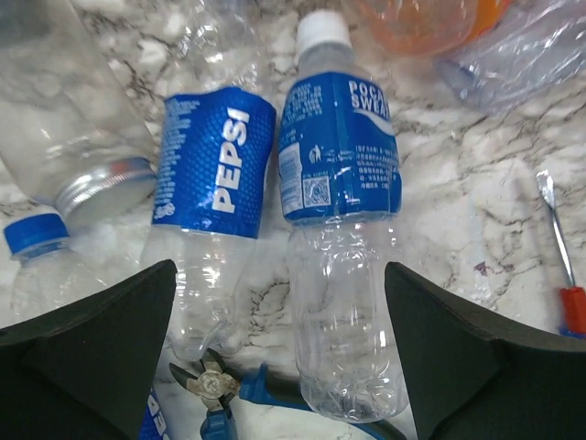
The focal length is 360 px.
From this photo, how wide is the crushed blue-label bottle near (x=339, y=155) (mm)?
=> 60mm
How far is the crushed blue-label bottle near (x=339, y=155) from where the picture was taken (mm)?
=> 168mm
